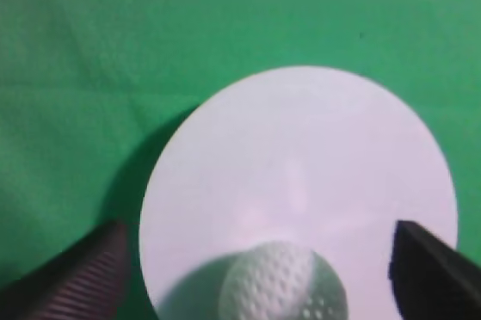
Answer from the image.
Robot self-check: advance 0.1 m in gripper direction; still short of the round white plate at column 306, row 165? no
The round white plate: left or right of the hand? I'd say right.
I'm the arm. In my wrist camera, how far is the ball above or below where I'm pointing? Offset is 0.016 m down.
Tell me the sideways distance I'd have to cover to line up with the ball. Looks like 0.006 m to the right.
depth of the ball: Approximately 0.124 m.
